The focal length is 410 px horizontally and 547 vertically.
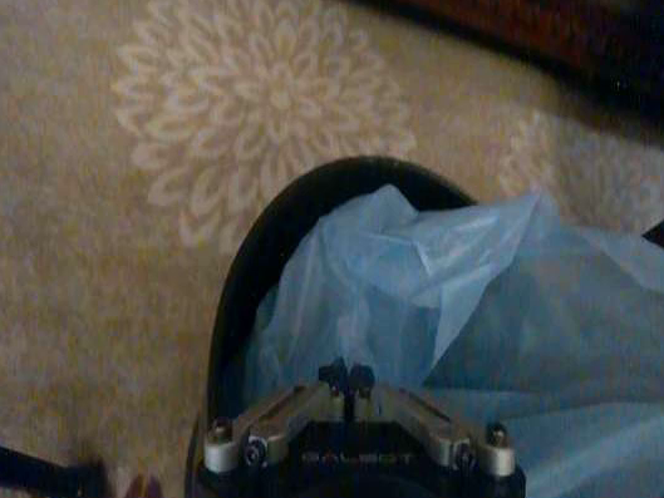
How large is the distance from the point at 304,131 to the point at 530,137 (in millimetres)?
450

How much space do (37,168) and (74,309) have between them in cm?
14.3

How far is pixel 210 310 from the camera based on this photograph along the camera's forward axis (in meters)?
0.463

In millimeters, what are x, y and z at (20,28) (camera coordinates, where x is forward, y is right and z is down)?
(519, -407, -216)

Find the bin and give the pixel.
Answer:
(247, 275)

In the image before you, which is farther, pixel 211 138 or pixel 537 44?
pixel 537 44

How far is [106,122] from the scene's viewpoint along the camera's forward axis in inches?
20.07

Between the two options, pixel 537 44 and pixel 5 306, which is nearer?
pixel 5 306

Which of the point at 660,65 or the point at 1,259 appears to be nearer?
the point at 1,259

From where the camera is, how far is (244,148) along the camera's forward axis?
1.844ft

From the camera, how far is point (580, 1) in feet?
2.290

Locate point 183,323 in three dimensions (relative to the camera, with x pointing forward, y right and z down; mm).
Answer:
(448, -163, 61)

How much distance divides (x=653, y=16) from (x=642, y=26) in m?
0.018

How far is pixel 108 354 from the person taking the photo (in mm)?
412

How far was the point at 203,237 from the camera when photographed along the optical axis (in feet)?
1.620

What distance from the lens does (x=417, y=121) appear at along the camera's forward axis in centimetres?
69.5

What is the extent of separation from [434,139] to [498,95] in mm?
201

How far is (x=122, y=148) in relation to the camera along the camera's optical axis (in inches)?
19.80
